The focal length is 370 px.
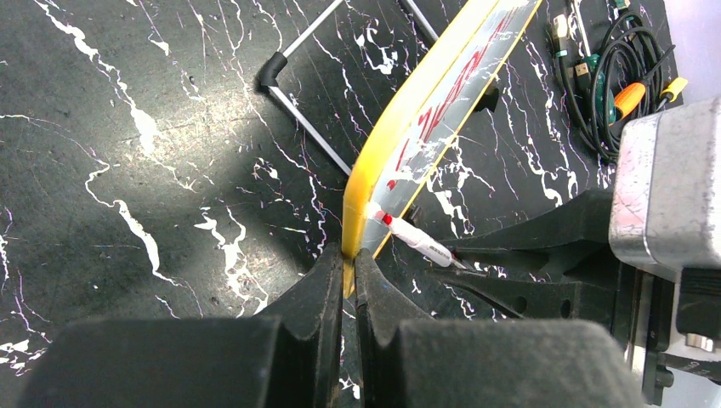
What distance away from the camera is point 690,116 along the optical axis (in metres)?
0.086

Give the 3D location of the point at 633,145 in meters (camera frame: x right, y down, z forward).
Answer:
(0.075, -0.017, 0.097)

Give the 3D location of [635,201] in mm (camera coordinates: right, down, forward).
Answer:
(71, -2, 92)

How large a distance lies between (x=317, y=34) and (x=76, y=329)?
0.283m

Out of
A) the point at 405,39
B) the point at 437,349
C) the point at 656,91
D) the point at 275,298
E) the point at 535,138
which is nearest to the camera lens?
the point at 437,349

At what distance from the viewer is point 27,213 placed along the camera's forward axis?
7.79 inches

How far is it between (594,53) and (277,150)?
0.439 m

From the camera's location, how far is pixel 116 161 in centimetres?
21.7

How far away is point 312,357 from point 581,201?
141 mm

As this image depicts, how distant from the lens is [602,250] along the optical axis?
14.7cm

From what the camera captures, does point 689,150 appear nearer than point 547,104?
Yes

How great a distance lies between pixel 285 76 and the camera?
26.6 cm

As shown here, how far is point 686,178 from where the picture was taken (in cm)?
8.3

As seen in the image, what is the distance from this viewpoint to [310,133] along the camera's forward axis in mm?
275

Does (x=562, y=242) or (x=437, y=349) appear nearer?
(x=437, y=349)

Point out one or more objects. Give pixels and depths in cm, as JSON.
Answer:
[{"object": "marker", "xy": [417, 238], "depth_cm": 18.3}]

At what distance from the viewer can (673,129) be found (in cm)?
8.9

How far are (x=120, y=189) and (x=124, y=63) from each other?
7.6cm
